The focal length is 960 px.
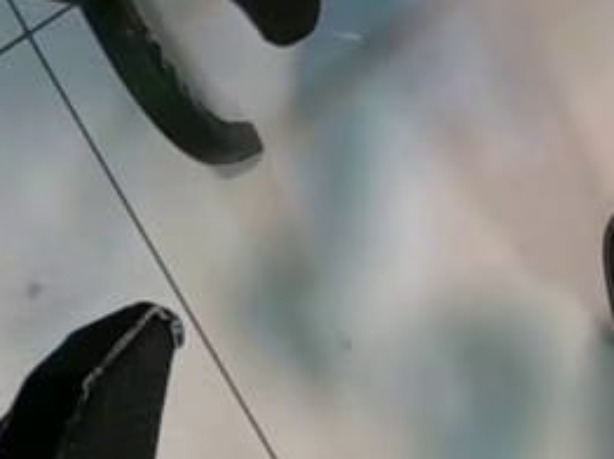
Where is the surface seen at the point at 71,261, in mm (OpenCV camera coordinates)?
(-178, 23, 748)

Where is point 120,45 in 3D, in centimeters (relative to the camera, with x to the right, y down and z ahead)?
(-10.9, -11.0, 57.8)

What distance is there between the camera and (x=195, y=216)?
0.716 metres

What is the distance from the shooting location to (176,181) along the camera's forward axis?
0.716 meters

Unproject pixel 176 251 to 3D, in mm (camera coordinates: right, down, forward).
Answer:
(-95, 16, 724)

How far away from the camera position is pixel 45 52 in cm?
72.7

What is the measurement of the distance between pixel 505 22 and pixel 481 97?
0.052m

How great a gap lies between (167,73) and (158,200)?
0.482 feet

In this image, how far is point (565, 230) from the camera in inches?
25.37

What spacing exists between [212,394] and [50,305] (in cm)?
14.4

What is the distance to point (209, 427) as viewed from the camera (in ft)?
2.423

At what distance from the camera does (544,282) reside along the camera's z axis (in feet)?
2.150

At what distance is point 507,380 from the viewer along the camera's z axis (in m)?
0.672

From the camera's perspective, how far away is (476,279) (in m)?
0.668

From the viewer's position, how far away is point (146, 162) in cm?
72.0

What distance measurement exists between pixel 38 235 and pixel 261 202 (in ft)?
0.594

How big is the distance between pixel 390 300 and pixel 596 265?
0.148m
